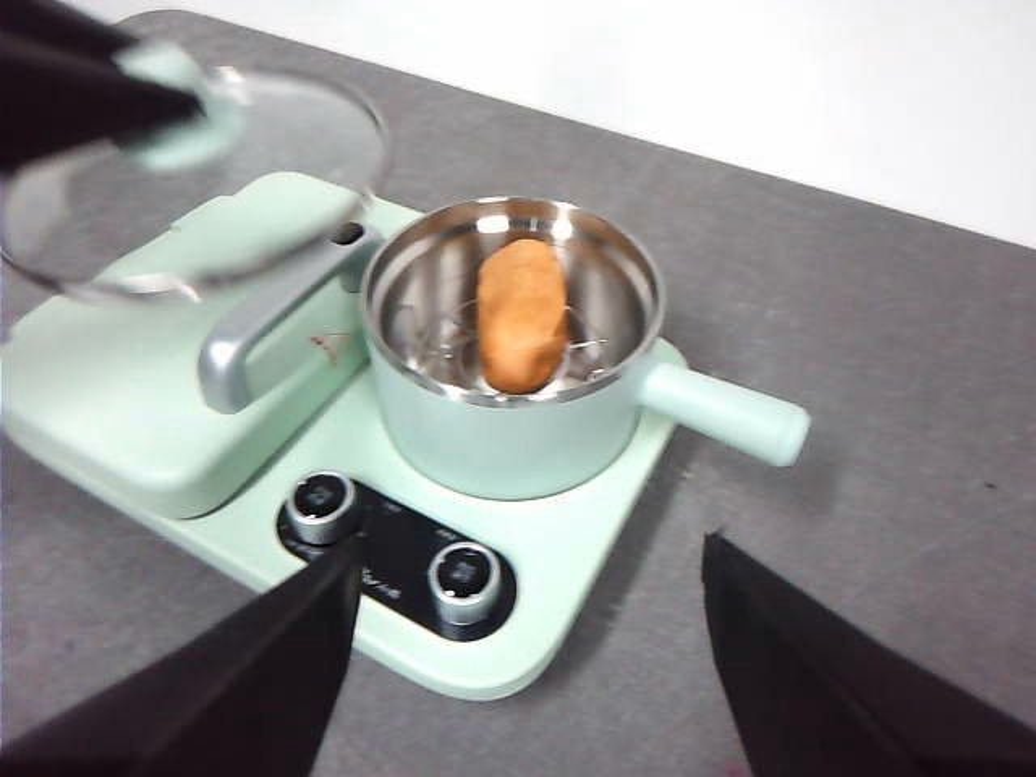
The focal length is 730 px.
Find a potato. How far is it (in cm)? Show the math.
Position in the image: (522, 313)
Edges: (476, 318), (566, 314)
Span in the image = √((566 - 476)² + (318 - 314)²) = 90 px
Physical span ≈ 4.8 cm
Depth = focal length · physical span / span in the image = 730 · 4.8 / 90 = 38.9 cm
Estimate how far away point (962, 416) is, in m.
0.51
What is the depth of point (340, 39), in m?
0.88
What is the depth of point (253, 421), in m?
0.38
